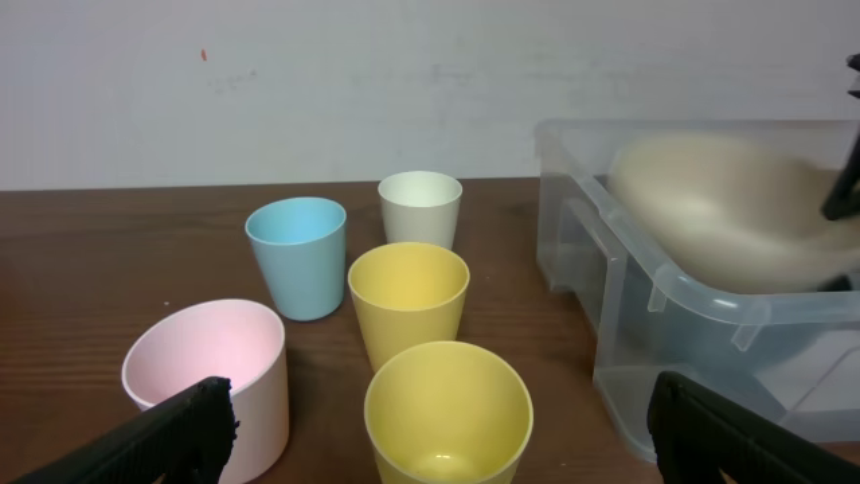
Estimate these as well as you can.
The gripper's maximum opening is 6 inches. Is the light blue cup @ 297,227 narrow enough to go between the fingers? Answer: yes
Imagine someone sliding the pink cup @ 219,338 over to the yellow cup @ 407,277. Right or left, in the image? Answer: right
With the gripper camera fixed, should the light blue cup @ 297,227 be shifted right or left to centre it horizontally? Answer: right
